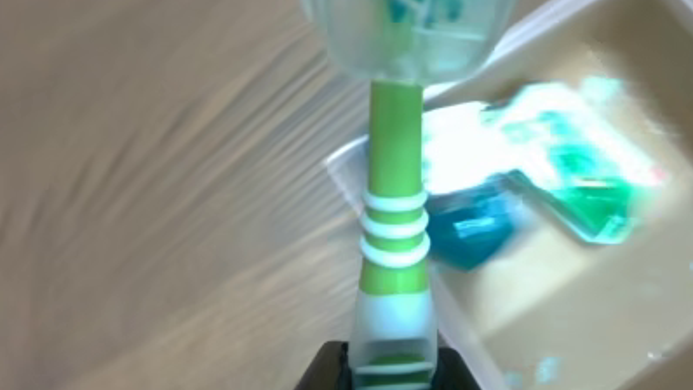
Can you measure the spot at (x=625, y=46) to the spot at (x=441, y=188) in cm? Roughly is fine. 14 centimetres
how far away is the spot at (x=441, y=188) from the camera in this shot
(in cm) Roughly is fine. 32 centimetres
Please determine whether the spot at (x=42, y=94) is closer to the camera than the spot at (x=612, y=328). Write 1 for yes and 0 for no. 0
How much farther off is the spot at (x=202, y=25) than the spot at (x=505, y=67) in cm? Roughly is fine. 11 centimetres
